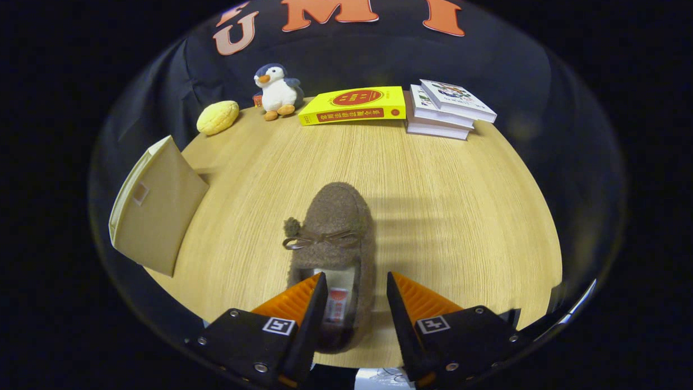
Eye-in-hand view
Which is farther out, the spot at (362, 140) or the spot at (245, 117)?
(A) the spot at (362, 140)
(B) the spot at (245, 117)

B

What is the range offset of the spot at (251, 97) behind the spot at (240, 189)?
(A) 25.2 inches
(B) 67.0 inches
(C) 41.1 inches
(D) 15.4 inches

D

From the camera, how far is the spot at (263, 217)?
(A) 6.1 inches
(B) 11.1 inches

B

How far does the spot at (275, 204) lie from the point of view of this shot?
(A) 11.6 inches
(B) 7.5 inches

A

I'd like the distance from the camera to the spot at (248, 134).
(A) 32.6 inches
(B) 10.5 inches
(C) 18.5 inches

C

